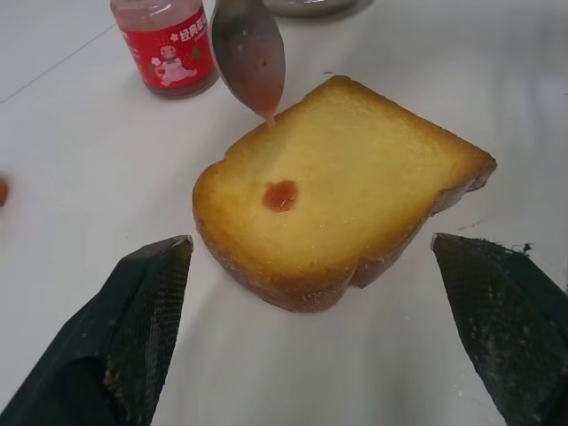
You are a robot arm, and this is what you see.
Is the jam jar near 172,48 farther from the camera than the surface at 472,252, or is it the other way around?
Answer:
The jam jar near 172,48.
Checking: how far is the surface at 203,397 from my camera right now? Measure in metres.
Answer:
Roughly 0.138 m.
The surface at 366,106 is less than 0.1 m from camera, true? Write 1 for yes and 0 for no.
Answer:
0
Depth to the surface at 272,50, please. Measure in metres.
Answer:
Roughly 0.136 m.
Distance of the surface at 22,241 from the lens? Measure in metres.
Answer:
Roughly 0.192 m.
Please compare the surface at 398,288 and the surface at 497,132 and say which is nearer to the camera.
Answer:
The surface at 398,288.
